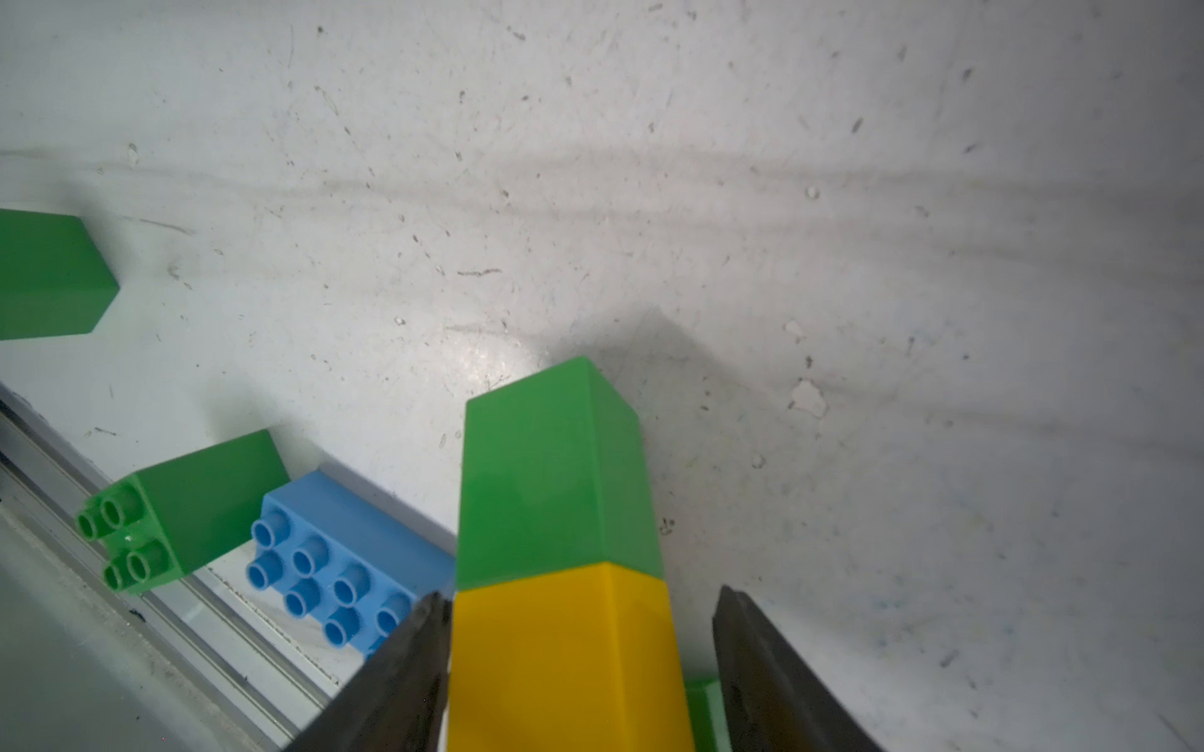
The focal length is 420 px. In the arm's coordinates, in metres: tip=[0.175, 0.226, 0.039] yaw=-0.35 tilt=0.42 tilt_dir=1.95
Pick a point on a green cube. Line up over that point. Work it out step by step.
Green cube: pixel (554, 492)
Where the gripper would land: (588, 616)
Offset right in the picture: about -0.004 m
Offset up in the picture: about 0.032 m
Picture right, in the arm's axes = (cos(yaw), sin(yaw)) = (cos(-0.35), sin(-0.35)) = (0.939, -0.343)
Picture up, in the arm's axes = (-sin(yaw), cos(yaw)) = (0.343, 0.939)
Move = offset right * picture right + offset up * picture up = -0.004 * (0.939, -0.343) + 0.032 * (0.343, 0.939) = (0.007, 0.031) m
New position = tip + move = (0.175, 0.226) + (0.007, 0.031) = (0.182, 0.257) m
Distance to move = sqrt(0.007^2 + 0.031^2) = 0.032 m
Lined up already (within 0.02 m)? 0.032 >= 0.02, so no
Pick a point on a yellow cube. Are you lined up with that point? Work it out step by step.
Yellow cube: pixel (566, 669)
Where the gripper would land: (588, 616)
Offset right in the picture: about 0.003 m
Offset up in the picture: about 0.011 m (measured parallel to the ground, though from here the point appears below the landing spot)
Picture right, in the arm's axes = (cos(yaw), sin(yaw)) = (cos(-0.35), sin(-0.35)) = (0.939, -0.343)
Picture up, in the arm's axes = (-sin(yaw), cos(yaw)) = (0.343, 0.939)
Move = offset right * picture right + offset up * picture up = 0.003 * (0.939, -0.343) + 0.011 * (0.343, 0.939) = (0.007, 0.009) m
New position = tip + move = (0.175, 0.226) + (0.007, 0.009) = (0.182, 0.235) m
Distance to move = sqrt(0.007^2 + 0.009^2) = 0.011 m
Lined up (within 0.02 m)? 0.011 < 0.02, so yes
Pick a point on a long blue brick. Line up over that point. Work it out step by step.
Long blue brick: pixel (353, 568)
Where the gripper would land: (588, 616)
Offset right in the picture: about -0.076 m
Offset up in the picture: about -0.008 m (measured parallel to the ground, though from here the point appears above the landing spot)
Picture right, in the arm's axes = (cos(yaw), sin(yaw)) = (cos(-0.35), sin(-0.35)) = (0.939, -0.343)
Picture up, in the arm's axes = (-sin(yaw), cos(yaw)) = (0.343, 0.939)
Move = offset right * picture right + offset up * picture up = -0.076 * (0.939, -0.343) + (-0.008) * (0.343, 0.939) = (-0.074, 0.019) m
New position = tip + move = (0.175, 0.226) + (-0.074, 0.019) = (0.101, 0.245) m
Distance to move = sqrt((-0.074)^2 + 0.019^2) = 0.076 m
Lined up already (within 0.02 m)? 0.076 >= 0.02, so no
